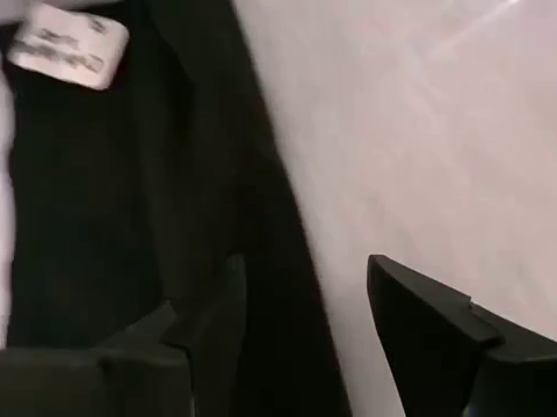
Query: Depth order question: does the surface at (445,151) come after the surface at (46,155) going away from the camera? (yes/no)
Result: No.
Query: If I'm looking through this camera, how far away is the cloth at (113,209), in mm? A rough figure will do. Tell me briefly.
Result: Roughly 166 millimeters from the viewpoint.
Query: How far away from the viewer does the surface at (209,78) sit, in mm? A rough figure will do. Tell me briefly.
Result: Roughly 170 millimeters from the viewpoint.
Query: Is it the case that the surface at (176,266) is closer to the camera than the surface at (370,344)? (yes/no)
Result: No.
